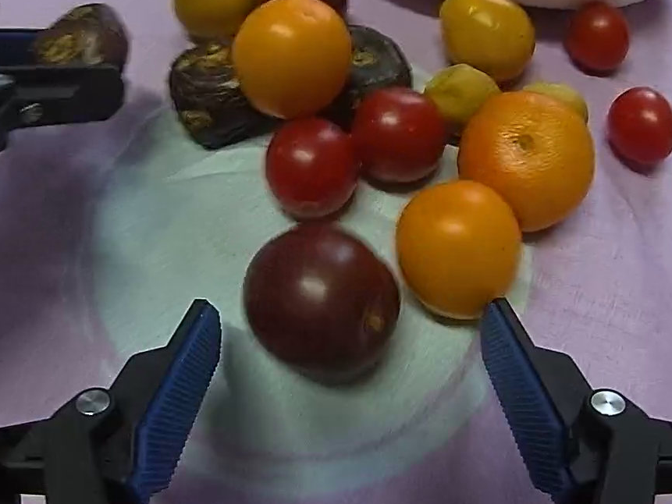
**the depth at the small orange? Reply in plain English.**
The range from the camera to the small orange is 121 millimetres.

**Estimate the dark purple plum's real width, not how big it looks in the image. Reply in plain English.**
The dark purple plum measures 39 millimetres across.

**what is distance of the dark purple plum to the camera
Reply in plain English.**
The distance between the lens and the dark purple plum is 105 millimetres.

